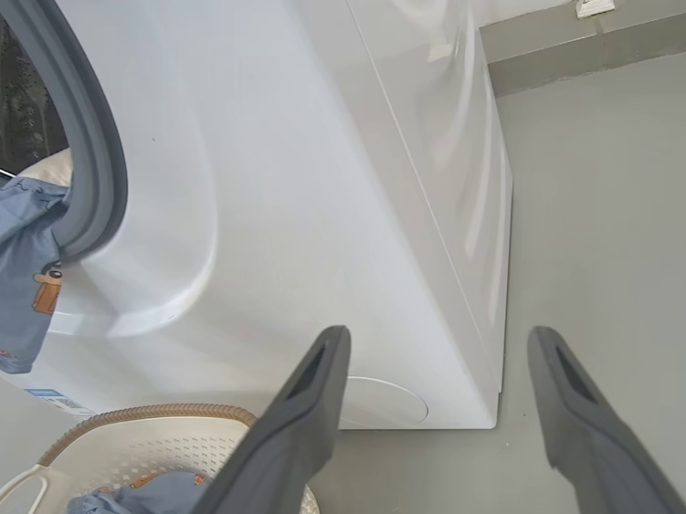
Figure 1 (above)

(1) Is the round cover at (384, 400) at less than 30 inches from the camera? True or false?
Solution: true
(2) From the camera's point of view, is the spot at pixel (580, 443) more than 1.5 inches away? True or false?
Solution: true
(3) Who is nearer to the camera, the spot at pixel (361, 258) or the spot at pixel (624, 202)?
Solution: spot at pixel (361, 258)
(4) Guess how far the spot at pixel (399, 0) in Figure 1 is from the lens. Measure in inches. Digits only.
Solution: 10.9
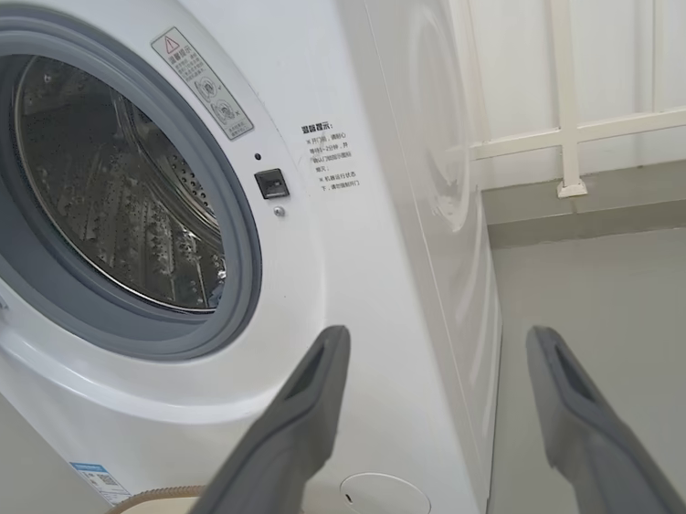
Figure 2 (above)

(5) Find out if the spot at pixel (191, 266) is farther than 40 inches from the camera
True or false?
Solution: false
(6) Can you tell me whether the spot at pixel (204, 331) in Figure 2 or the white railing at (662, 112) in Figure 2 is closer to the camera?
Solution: spot at pixel (204, 331) in Figure 2
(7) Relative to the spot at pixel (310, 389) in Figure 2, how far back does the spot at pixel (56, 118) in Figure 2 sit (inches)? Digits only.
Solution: 19.9
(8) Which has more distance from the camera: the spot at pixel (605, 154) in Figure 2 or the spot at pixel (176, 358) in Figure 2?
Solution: spot at pixel (605, 154) in Figure 2
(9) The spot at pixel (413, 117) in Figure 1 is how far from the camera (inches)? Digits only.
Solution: 11.1
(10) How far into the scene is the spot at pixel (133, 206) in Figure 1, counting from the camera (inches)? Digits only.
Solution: 12.8
